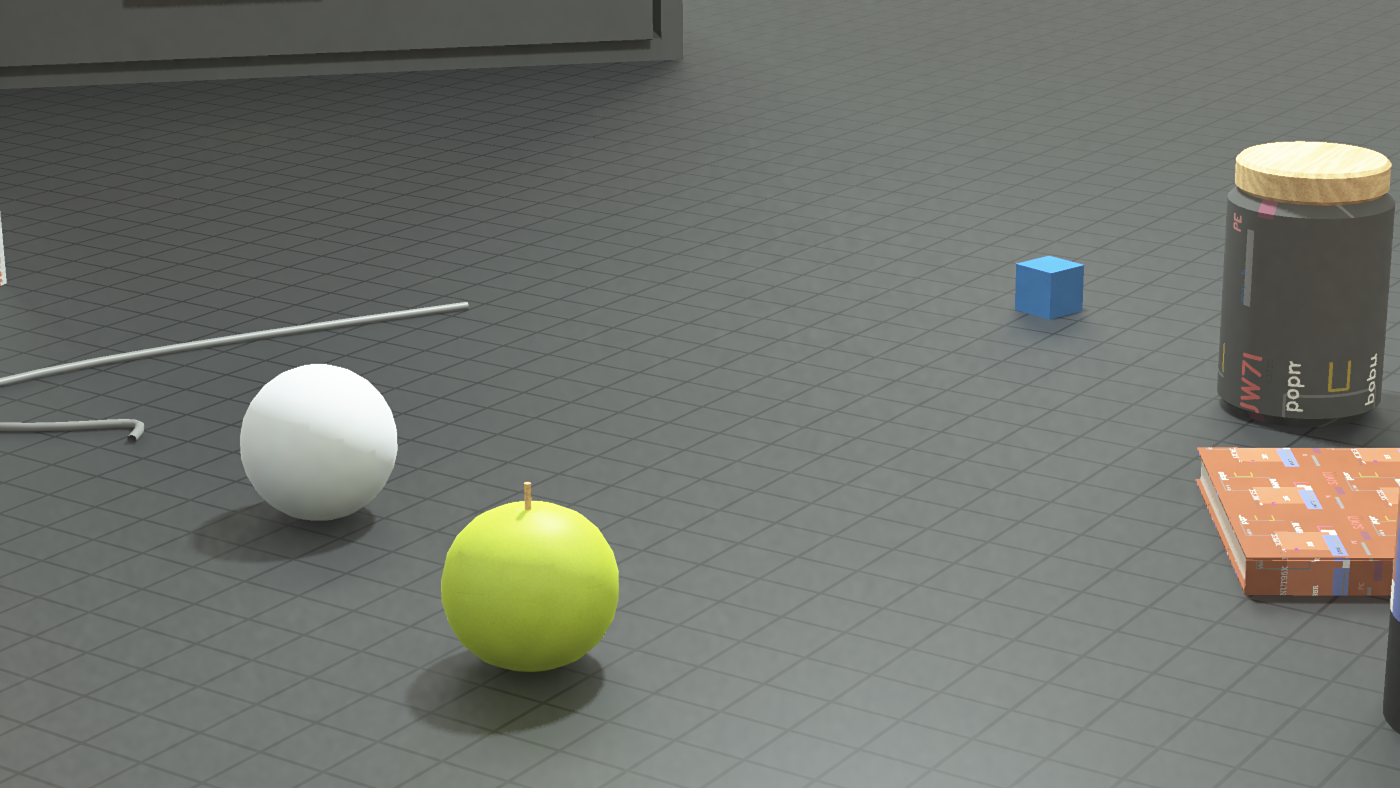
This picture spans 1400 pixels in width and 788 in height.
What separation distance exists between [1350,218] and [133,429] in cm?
57.5

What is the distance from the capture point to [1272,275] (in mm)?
1243

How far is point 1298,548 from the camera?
1.071 meters

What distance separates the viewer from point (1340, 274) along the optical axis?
1236mm

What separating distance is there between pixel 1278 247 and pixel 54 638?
57.6 cm

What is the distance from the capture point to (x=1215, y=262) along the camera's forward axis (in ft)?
5.078

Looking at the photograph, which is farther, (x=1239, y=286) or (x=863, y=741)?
(x=1239, y=286)

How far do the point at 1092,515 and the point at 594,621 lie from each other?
27.1cm

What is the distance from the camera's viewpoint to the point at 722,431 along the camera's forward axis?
49.78 inches

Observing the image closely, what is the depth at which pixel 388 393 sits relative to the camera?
1.324m

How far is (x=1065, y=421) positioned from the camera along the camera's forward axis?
4.182 feet

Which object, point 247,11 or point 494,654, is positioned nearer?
point 494,654

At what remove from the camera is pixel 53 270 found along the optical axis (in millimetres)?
1550

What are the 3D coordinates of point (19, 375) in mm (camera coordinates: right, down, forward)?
(-340, -9, 1343)

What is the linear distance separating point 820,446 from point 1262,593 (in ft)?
0.818

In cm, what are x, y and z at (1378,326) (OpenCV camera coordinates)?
(31.7, -3.2, 125.7)

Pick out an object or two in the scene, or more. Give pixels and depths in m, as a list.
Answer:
- ball (318, 442): 1.116 m
- jar (1306, 283): 1.237 m

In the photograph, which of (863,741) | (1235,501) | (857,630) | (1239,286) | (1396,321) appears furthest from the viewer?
(1396,321)
